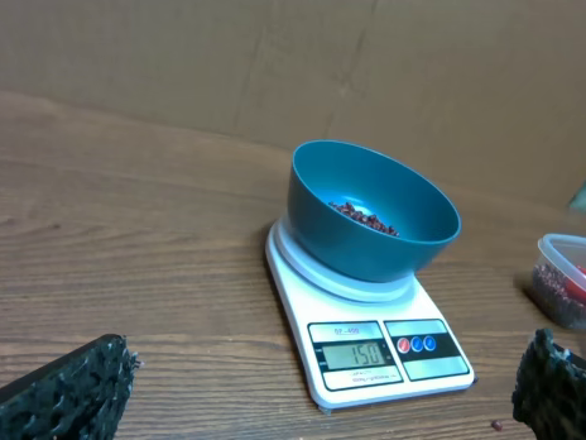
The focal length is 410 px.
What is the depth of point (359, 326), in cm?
33.4
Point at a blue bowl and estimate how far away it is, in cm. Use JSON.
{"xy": [344, 173], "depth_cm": 45.0}
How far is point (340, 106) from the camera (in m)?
0.644
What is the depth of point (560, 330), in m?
0.487
